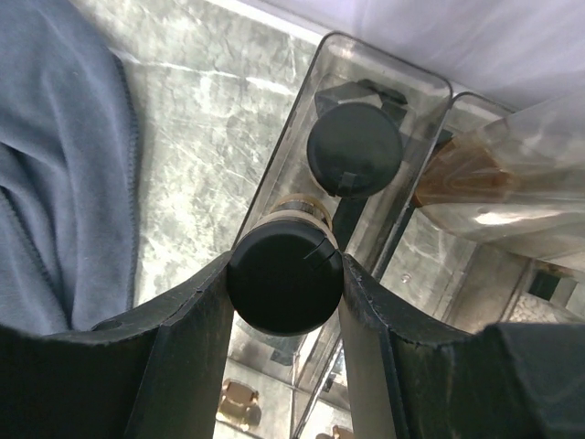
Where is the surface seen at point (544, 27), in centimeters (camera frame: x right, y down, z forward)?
(13.6, -10.6, 19.8)

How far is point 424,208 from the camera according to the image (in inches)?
9.21

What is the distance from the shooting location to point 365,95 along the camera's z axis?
9.88 inches

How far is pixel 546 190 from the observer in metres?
0.141

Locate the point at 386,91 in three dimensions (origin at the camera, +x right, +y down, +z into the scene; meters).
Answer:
(0.060, -0.087, 0.249)

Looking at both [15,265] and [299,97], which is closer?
[299,97]

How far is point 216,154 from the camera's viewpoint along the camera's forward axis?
0.258m

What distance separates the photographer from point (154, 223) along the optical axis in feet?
0.860

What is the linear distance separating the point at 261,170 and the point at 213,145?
3.9 cm

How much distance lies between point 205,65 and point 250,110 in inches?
1.80

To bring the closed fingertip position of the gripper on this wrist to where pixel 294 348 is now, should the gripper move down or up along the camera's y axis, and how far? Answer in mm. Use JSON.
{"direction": "down", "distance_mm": 79}

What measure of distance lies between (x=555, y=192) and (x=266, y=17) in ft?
0.704

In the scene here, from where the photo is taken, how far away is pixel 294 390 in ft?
0.877

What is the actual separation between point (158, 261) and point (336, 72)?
0.611 feet

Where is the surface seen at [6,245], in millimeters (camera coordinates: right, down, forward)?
(-205, 19, 249)

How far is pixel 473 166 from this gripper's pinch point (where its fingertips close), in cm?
10.6

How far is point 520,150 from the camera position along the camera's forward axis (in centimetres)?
15.3

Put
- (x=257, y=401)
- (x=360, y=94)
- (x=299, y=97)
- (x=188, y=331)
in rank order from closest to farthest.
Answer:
(x=188, y=331) → (x=299, y=97) → (x=257, y=401) → (x=360, y=94)

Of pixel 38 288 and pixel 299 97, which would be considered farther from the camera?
pixel 38 288

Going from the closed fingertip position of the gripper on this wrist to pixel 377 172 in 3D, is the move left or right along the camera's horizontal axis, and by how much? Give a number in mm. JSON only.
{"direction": "right", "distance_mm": 38}

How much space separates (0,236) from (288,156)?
8.26 inches

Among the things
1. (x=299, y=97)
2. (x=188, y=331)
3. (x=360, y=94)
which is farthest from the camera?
(x=360, y=94)

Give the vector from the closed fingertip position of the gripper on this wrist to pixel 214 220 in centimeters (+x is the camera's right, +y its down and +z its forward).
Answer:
(-5.7, -1.6, 11.2)

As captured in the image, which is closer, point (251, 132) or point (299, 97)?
point (299, 97)

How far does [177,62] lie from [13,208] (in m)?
0.156

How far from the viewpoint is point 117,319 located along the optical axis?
8.2 centimetres

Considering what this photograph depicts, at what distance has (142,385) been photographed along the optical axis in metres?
0.064
